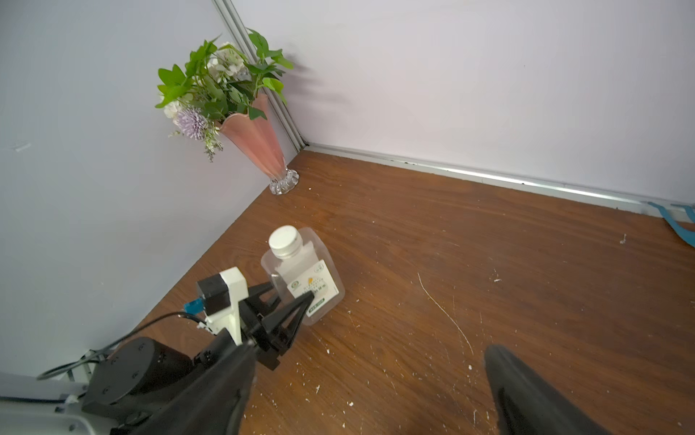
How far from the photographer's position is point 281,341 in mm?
329

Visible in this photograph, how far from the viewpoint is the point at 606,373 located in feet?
0.966

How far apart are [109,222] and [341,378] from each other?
56.3cm

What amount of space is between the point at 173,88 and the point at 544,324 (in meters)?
0.710

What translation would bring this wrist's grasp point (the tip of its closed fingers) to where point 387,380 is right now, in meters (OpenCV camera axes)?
(0.040, 0.166, 0.257)

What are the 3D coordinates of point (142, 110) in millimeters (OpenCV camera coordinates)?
(-461, -216, 516)

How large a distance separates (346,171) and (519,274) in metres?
0.465

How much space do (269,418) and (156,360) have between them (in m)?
0.191

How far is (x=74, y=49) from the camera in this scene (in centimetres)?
43.2

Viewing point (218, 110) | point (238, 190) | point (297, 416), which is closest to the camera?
point (297, 416)

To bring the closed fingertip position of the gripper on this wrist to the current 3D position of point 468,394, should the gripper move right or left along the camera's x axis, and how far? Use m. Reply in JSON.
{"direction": "right", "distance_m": 0.142}

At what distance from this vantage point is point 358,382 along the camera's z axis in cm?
36.1

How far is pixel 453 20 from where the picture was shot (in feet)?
1.247

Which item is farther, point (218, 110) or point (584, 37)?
point (218, 110)

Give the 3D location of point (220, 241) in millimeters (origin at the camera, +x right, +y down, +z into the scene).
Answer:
(-370, 56, 647)

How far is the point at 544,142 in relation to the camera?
42.5 centimetres

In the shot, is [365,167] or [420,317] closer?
[420,317]

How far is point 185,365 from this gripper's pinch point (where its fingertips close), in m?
0.307

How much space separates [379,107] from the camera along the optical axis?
1.853 ft

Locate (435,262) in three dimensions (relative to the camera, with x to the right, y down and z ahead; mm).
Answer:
(138, 73, 445)

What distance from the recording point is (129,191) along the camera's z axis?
0.524 metres

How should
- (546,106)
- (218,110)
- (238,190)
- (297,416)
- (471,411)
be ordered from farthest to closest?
(238,190) > (218,110) > (546,106) > (297,416) > (471,411)

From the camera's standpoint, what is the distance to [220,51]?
1.625 ft

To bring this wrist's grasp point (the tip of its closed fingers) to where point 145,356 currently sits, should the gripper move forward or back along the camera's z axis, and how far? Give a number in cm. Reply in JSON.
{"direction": "forward", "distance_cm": 16.4}

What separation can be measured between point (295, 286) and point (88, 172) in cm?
47.7

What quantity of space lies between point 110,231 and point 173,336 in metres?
0.247

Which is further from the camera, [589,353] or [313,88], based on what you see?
[313,88]
